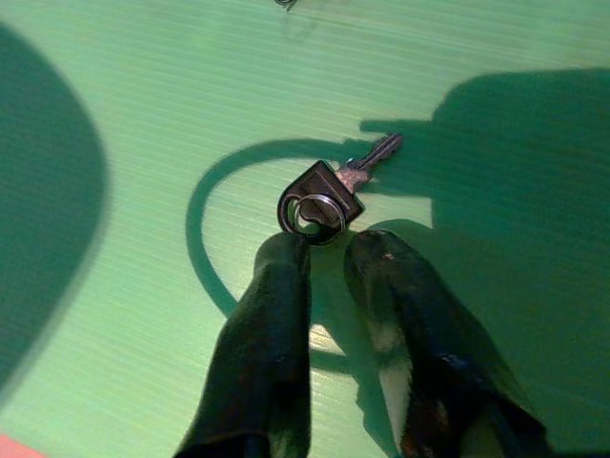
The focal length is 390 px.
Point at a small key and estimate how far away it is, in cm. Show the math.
Position in the image: (320, 196)
Edges: (288, 231), (401, 135)
Size in pixels = √((401 − 288)² + (231 − 135)²) = 148 px
Real size ≈ 4.2 cm
Distance from the camera = focal length × real size / size in pixels = 390 × 4.2 / 148 = 11.1 cm
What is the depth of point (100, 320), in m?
0.135
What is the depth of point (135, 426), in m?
0.134
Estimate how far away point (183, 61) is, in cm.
12.3
